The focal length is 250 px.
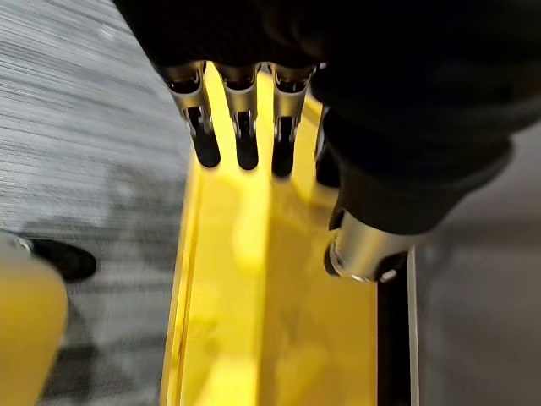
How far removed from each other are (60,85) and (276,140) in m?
0.610

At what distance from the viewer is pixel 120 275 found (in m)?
0.512

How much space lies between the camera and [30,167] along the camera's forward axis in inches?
18.84

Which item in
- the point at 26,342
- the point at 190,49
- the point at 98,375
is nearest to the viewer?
the point at 190,49

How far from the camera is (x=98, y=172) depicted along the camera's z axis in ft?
1.723

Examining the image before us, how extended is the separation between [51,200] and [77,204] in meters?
0.041

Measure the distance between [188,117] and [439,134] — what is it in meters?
0.126

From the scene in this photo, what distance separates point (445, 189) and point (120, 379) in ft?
2.088

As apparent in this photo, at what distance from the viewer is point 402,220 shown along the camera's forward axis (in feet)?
0.332

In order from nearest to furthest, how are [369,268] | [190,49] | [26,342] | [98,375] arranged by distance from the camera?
[190,49], [369,268], [26,342], [98,375]

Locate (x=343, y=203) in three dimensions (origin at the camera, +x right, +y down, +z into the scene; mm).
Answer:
(29, -3, 113)

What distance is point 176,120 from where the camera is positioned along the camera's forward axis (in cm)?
62.5

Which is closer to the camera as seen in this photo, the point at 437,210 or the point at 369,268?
the point at 437,210

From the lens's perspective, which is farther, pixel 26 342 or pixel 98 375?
pixel 98 375

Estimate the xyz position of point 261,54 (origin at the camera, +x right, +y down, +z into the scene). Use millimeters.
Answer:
(-5, -44, 72)

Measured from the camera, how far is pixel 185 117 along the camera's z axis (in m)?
0.141

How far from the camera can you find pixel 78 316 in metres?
0.470

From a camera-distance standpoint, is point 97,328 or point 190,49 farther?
point 97,328

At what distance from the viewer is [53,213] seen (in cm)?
48.0

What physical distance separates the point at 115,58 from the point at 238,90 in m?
0.642

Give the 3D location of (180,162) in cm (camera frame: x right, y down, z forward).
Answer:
(-23.3, -11.1, 60.4)

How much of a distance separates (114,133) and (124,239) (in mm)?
233

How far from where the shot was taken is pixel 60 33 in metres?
0.539
